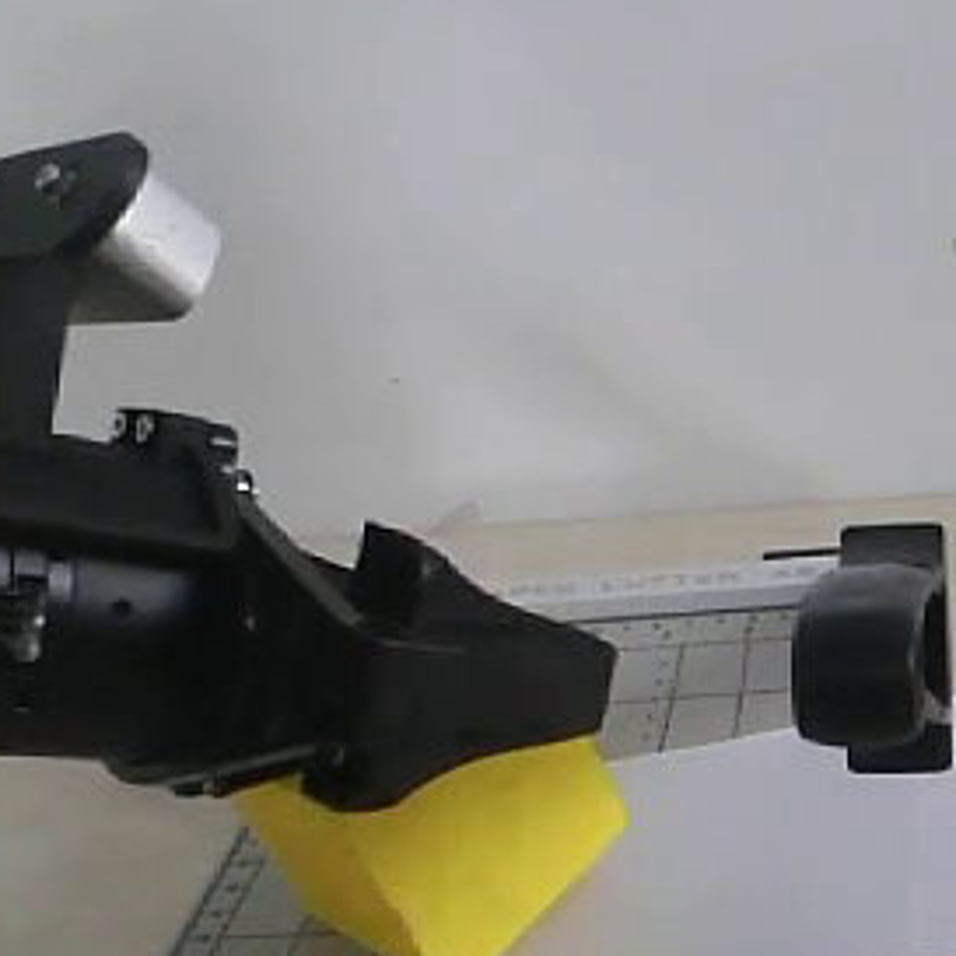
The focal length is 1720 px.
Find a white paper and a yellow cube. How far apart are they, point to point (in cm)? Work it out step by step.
White paper: pixel (887, 891), depth ≈ 39.5 cm
Yellow cube: pixel (435, 880), depth ≈ 36.8 cm
Offset in the image plane ≈ 9.9 cm
Depth offset = 39.5 - 36.8 = 2.7 cm
Straight-line distance = √(offset in the image plane² + depth offset²) = √(9.9² + 2.7²) = 10.3 cm
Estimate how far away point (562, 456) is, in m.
0.705
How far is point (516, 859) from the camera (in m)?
0.379
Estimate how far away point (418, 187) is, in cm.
65.1
